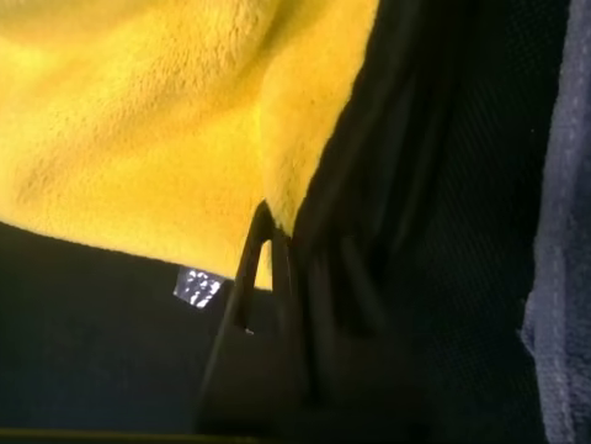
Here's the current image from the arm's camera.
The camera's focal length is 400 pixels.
Which of these two is further from the camera: pixel (496, 280), pixel (78, 373)? Tell me briefly. Between pixel (496, 280) and pixel (78, 373), the one lying at greater depth is pixel (78, 373).
From where this photo was taken, how far away is the yellow fleece at (104, 111)? In millimeters, please. Tell me briefly. The range from the camera to the yellow fleece at (104, 111) is 118 mm.
Is pixel (377, 218) nearer the camera than pixel (43, 424) is? Yes
Depth of pixel (512, 265) from the viewer? In millimeters, please. Tell me briefly. The range from the camera to pixel (512, 265) is 127 mm.
Report the depth value at pixel (47, 128). In millimeters, please. Tell me briefly. The camera sees pixel (47, 128) at a depth of 124 mm.
